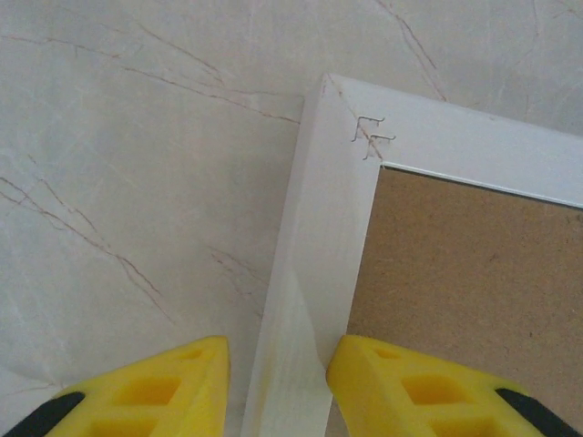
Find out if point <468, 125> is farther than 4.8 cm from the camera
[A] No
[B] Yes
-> B
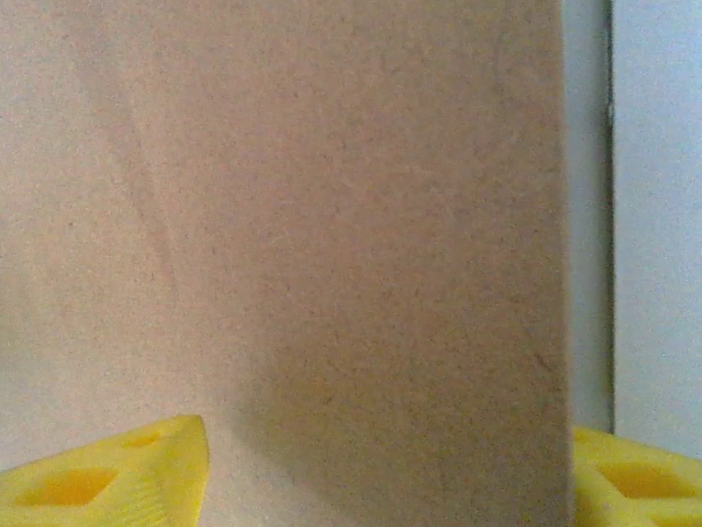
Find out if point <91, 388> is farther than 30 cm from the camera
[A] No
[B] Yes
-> A
